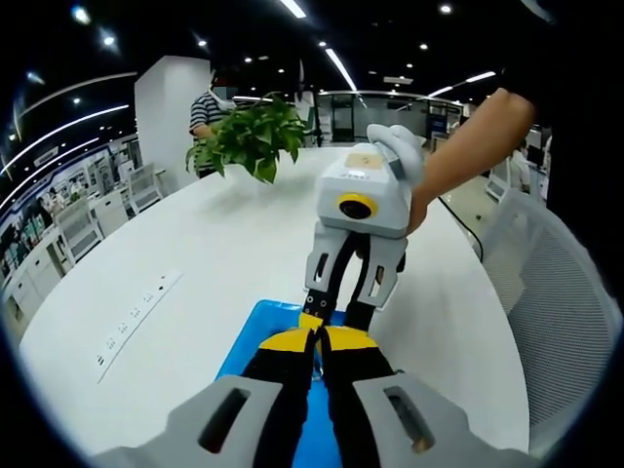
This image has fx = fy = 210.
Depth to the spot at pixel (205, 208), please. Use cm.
63.1 centimeters
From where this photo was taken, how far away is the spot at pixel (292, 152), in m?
0.628 meters
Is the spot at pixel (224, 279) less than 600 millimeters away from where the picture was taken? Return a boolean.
true
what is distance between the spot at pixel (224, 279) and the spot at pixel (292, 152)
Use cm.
46.6 centimeters
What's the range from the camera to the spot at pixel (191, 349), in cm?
20.4 centimeters
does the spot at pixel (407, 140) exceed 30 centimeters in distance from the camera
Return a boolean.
false
